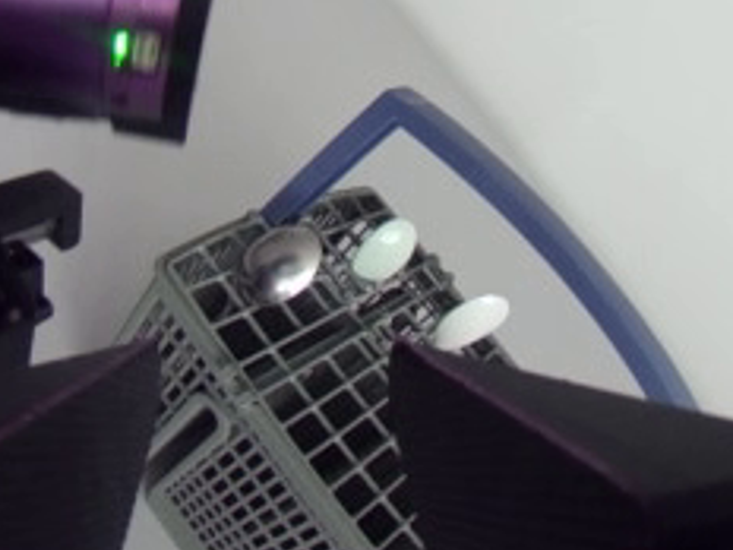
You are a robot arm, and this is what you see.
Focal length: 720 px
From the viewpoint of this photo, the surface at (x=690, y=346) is 72 centimeters away.
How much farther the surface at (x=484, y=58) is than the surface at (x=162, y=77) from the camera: 70 centimeters.
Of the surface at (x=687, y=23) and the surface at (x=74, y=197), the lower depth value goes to the surface at (x=74, y=197).
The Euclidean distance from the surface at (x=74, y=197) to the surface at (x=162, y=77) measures 11 centimeters.
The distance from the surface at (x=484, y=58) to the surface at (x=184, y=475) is 66 centimeters.
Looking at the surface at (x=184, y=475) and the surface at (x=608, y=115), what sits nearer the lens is the surface at (x=184, y=475).
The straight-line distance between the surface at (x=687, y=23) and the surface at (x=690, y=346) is 33 centimeters.
